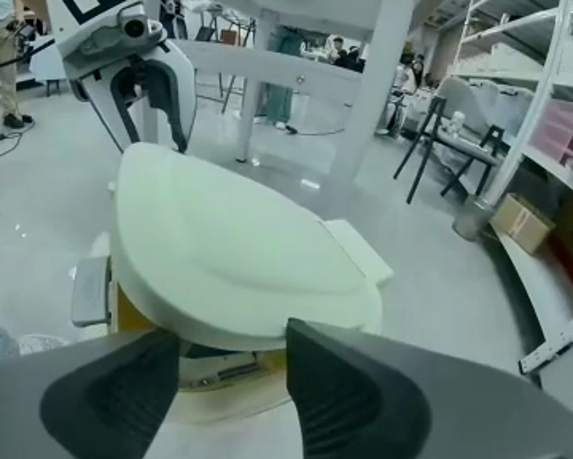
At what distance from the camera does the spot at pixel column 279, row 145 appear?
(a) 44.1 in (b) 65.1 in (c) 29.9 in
b
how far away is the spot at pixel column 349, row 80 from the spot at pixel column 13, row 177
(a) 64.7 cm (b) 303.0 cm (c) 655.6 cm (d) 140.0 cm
d
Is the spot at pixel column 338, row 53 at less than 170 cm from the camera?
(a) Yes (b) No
b
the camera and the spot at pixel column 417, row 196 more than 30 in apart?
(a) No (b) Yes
b
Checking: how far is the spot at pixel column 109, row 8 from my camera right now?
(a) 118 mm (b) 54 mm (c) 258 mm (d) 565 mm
a
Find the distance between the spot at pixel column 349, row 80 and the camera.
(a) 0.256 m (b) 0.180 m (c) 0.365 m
c
